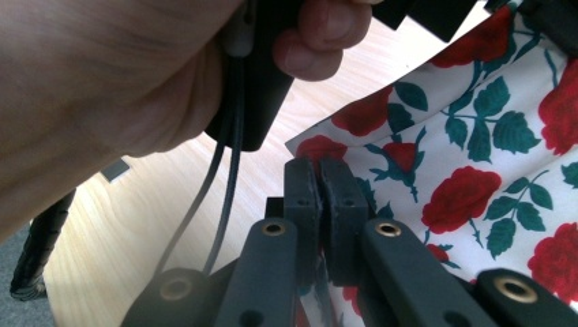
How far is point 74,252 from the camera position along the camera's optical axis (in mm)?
211

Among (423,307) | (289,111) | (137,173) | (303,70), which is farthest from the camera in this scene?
(289,111)

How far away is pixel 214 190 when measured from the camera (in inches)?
9.40

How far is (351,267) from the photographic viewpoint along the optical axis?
0.257ft

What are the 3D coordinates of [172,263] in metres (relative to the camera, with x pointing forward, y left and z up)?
(0.198, 0.078, -0.068)

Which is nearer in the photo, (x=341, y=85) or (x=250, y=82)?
(x=250, y=82)

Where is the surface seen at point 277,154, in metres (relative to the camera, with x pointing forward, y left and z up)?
(0.258, 0.010, 0.007)

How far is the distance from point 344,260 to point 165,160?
230mm

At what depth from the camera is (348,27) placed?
0.09 metres

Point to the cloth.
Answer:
[477,157]

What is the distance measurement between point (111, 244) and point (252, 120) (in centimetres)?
16.3

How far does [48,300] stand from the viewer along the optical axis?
0.621 ft

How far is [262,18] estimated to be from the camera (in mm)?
99

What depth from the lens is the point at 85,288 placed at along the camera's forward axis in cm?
19.1

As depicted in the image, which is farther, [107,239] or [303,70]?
[107,239]

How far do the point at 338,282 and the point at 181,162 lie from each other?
0.22 metres

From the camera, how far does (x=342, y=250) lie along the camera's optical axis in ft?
0.25

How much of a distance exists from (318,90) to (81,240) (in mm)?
251
